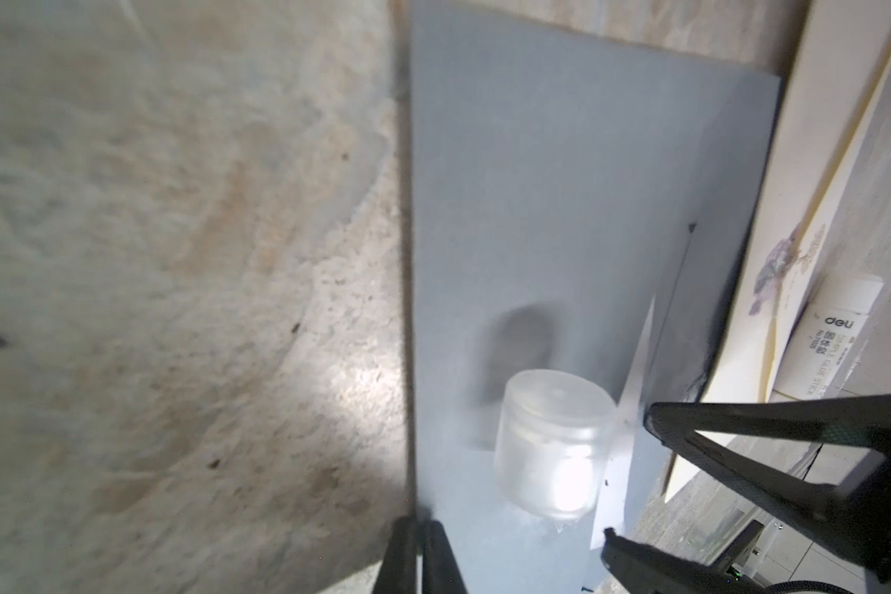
What about the white glue stick, within 0.7 m of the jaw tips? Write 1 for yes and 0 for no.
1

